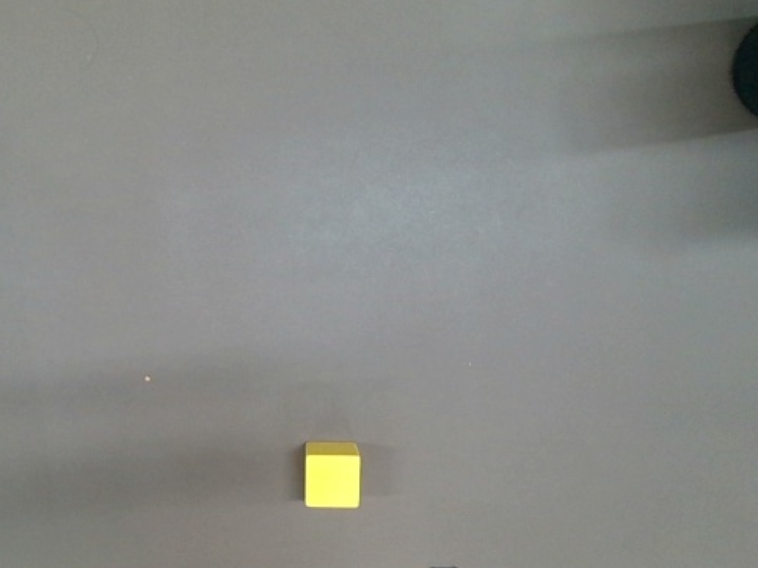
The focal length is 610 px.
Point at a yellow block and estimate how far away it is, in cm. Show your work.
Location: (330, 460)
Opposite edges: (305, 475), (360, 475)
Size in pixels = 360 - 305 = 55 px
Physical size ≈ 4.9 cm
Distance = focal length * physical size / size in pixels = 610 * 4.9 / 55 = 54.3 cm
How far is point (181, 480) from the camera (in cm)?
59.7
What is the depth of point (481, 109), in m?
0.547
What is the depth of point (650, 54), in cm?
53.8
